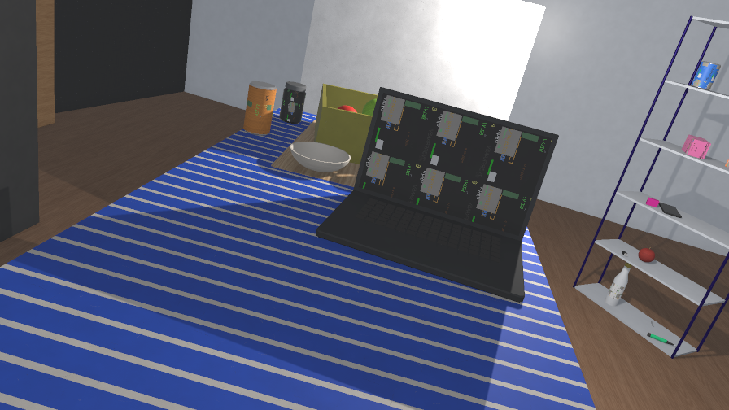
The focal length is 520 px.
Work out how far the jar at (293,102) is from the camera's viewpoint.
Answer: 143 centimetres.
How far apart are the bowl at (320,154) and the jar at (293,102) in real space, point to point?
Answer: 30 centimetres.
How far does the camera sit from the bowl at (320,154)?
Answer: 121 centimetres.
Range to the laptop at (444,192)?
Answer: 101 centimetres.
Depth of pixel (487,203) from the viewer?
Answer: 100 centimetres.
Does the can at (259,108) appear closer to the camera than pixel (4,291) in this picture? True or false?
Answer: False.
